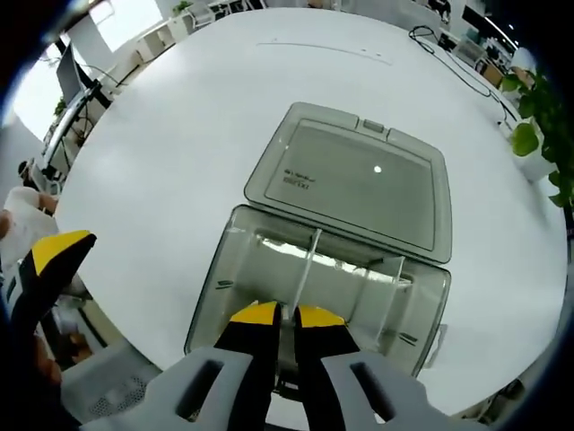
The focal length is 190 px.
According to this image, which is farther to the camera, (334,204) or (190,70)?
(190,70)

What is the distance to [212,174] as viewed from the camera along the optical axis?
181 mm

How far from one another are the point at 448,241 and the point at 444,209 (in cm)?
2.9

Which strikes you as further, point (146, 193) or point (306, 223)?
point (146, 193)

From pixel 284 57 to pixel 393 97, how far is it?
0.660 ft

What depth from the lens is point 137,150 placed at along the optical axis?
0.211 metres

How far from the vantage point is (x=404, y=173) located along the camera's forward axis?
0.138m

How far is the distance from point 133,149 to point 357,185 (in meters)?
0.322

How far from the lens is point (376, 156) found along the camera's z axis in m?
0.145

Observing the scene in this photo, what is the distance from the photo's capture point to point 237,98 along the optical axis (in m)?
0.216

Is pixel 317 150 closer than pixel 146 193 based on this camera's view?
Yes

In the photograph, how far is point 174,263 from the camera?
157 mm

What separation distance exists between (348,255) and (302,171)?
0.075 metres

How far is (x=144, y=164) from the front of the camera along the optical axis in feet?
0.653

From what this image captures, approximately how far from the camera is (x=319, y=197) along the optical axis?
134mm

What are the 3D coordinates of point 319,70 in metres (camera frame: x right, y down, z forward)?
(0.050, -0.234, 0.227)

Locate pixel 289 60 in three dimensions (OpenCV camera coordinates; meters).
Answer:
(0.003, -0.274, 0.242)

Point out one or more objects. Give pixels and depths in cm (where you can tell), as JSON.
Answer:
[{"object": "open plastic box", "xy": [211, 296], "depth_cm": 11.2}, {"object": "clear divider", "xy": [307, 260]}]
